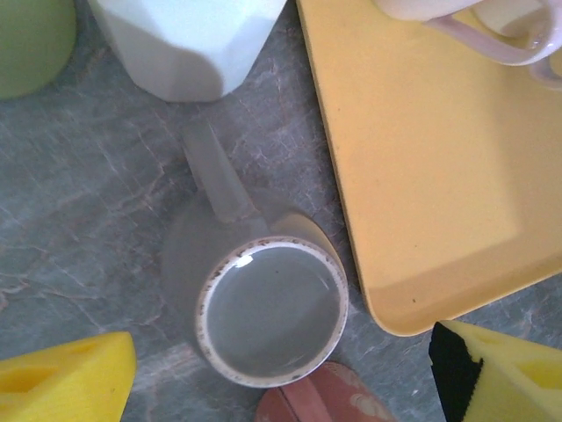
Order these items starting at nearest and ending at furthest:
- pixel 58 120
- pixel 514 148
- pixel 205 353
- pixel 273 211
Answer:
pixel 205 353
pixel 273 211
pixel 58 120
pixel 514 148

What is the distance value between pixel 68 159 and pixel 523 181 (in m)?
0.312

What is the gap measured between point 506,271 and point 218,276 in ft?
0.841

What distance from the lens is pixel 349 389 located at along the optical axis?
0.205m

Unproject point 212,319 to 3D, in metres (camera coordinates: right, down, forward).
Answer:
(-0.020, 0.034, 0.108)

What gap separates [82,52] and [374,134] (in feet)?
0.575

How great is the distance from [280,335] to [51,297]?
143 mm

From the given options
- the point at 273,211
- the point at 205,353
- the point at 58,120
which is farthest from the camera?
the point at 58,120

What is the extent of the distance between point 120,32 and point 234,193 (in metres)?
0.071

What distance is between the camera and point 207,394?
0.217 metres

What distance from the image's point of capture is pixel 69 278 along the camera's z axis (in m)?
0.189

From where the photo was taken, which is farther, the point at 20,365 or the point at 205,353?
the point at 205,353

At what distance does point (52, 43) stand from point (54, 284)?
122mm

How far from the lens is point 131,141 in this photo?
19.0cm

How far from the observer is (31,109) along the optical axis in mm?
175

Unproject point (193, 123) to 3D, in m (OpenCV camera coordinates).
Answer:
(-0.048, -0.051, 0.198)

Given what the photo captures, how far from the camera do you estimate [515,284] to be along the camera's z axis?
10.49 inches

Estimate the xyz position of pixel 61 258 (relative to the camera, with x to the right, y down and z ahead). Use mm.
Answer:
(-117, 26, 187)

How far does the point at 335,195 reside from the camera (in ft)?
0.743

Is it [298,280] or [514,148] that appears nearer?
[298,280]

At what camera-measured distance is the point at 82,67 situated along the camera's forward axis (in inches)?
7.08

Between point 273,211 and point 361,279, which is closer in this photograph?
point 273,211

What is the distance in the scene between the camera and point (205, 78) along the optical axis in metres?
0.155
